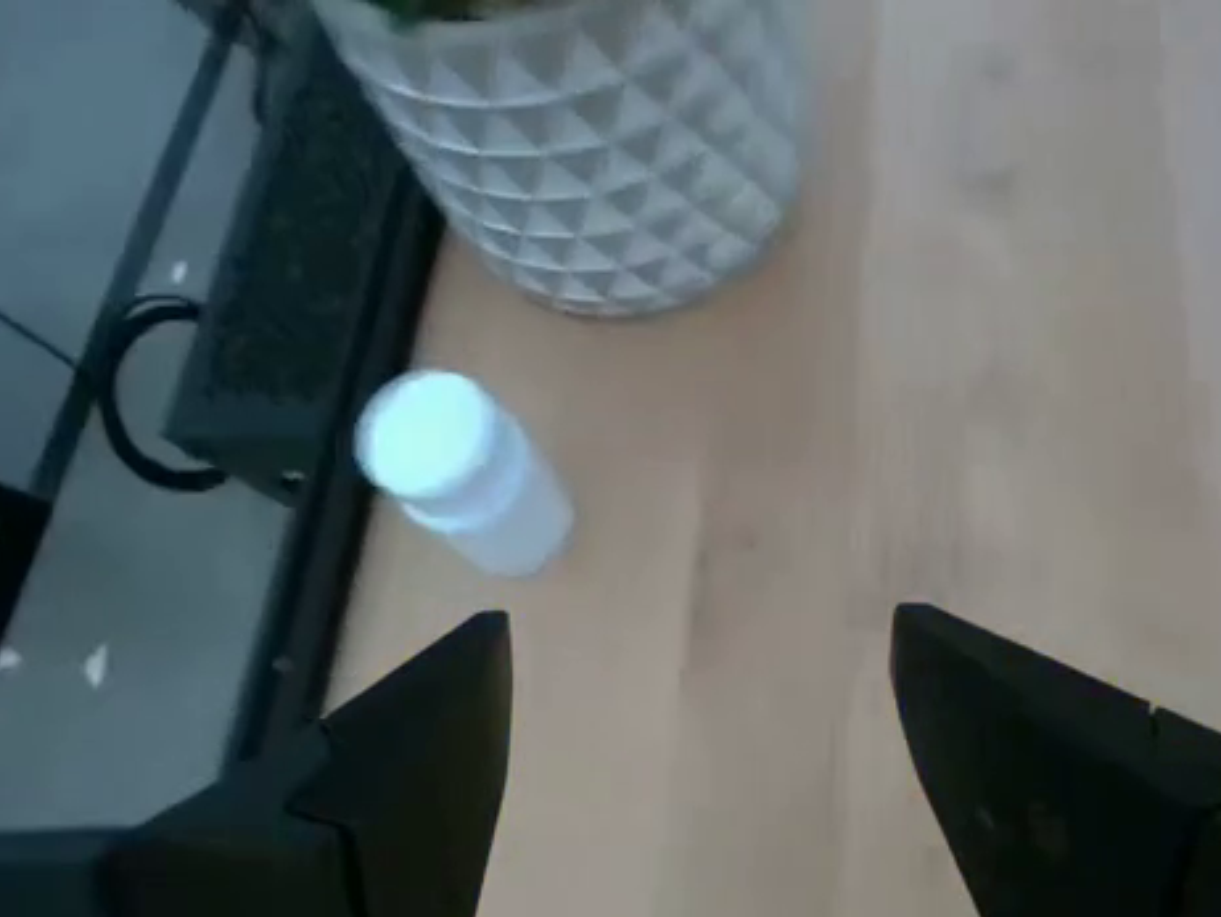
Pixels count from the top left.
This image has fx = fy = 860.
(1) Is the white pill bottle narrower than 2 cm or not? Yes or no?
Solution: no
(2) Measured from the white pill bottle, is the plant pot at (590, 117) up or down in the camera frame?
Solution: up
